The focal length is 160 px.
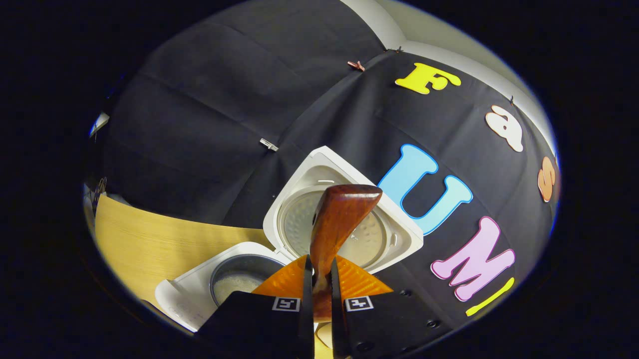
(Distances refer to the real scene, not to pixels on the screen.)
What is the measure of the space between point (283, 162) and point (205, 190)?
55.9cm

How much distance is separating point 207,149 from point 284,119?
0.457 metres

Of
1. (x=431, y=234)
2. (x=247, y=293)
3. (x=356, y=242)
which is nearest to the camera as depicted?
(x=247, y=293)

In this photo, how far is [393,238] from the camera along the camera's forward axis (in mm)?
211

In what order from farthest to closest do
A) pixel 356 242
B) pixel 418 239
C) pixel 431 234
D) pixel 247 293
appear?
1. pixel 431 234
2. pixel 356 242
3. pixel 418 239
4. pixel 247 293

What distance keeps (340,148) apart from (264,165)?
1.250ft

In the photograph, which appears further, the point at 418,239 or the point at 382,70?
the point at 382,70

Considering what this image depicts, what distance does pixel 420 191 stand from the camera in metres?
0.475

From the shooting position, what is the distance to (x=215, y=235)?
0.360 metres

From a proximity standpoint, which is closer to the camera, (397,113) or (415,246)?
(415,246)

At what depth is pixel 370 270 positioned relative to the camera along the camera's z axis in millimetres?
229

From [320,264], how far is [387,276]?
0.531 metres

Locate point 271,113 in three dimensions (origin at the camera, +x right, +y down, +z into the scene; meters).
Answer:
(-0.254, -0.424, 0.758)

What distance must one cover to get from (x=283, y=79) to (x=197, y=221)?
3.739ft

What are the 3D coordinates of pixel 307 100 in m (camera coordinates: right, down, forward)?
(-0.062, -0.507, 0.757)

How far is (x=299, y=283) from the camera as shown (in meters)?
0.086

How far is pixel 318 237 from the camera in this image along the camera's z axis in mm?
97

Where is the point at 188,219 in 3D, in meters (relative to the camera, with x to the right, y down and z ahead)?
(-0.844, 0.268, 0.753)

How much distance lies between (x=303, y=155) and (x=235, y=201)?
498 millimetres

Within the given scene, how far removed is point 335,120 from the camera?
652 millimetres

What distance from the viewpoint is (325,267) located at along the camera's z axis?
4.19 inches

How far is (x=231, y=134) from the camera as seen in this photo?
75.2 centimetres

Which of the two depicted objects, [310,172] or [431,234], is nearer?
[310,172]
